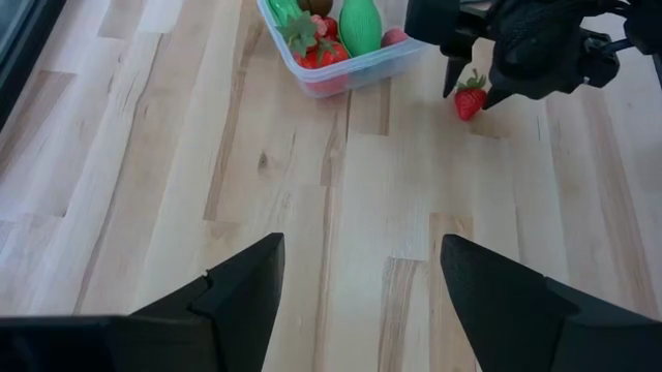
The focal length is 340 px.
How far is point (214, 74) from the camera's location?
0.381 meters

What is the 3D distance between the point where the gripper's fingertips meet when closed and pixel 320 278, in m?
0.208

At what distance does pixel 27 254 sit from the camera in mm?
303

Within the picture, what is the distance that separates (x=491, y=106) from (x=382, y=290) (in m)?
0.224

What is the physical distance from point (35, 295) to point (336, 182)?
0.945 feet

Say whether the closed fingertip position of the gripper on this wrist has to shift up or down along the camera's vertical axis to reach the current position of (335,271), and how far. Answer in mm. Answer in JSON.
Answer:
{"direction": "down", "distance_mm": 55}

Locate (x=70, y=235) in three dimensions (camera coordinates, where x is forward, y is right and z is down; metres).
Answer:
(0.311, -0.247, 0.041)

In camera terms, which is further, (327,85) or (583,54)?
(327,85)

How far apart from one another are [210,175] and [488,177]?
28.6 centimetres

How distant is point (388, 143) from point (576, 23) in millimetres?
181

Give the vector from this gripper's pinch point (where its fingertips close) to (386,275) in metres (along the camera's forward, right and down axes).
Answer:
(0.201, 0.038, 0.059)

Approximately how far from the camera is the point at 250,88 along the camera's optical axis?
37.6 centimetres

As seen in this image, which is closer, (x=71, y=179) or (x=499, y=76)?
(x=499, y=76)

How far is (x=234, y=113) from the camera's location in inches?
14.33

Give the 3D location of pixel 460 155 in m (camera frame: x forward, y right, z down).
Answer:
(0.356, 0.135, -0.038)

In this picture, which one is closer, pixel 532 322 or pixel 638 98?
pixel 532 322

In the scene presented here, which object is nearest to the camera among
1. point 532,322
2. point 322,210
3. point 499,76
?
point 532,322

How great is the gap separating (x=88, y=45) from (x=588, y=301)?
0.505 m

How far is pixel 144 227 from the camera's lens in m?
0.316

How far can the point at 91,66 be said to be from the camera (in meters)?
0.377

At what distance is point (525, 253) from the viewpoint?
32.1 centimetres

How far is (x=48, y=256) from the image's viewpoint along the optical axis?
30.3cm

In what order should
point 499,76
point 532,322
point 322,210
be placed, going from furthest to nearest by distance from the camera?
point 322,210 → point 499,76 → point 532,322

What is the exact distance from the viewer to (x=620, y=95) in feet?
1.278

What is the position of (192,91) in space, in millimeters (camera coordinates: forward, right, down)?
(372, -157, -111)

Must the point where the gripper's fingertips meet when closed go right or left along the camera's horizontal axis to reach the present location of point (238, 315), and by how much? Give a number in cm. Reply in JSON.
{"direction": "left", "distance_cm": 3.0}

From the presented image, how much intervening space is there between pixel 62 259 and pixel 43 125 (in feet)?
0.496
